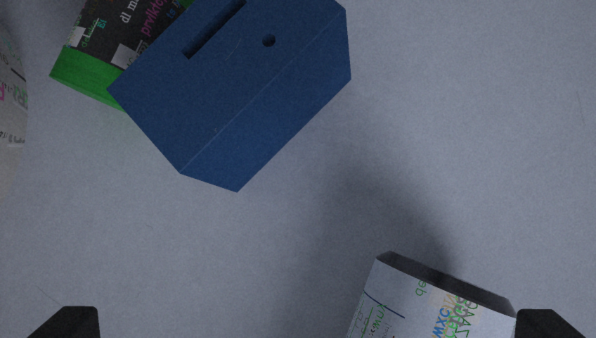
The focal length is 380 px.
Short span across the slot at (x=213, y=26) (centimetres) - 0.5 cm
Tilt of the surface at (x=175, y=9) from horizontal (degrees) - 72°
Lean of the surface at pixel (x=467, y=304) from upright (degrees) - 83°
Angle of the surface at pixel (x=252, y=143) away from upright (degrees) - 0°
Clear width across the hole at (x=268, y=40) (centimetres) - 0.5 cm
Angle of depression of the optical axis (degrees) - 76°
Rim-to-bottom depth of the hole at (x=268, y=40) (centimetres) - 0.5 cm
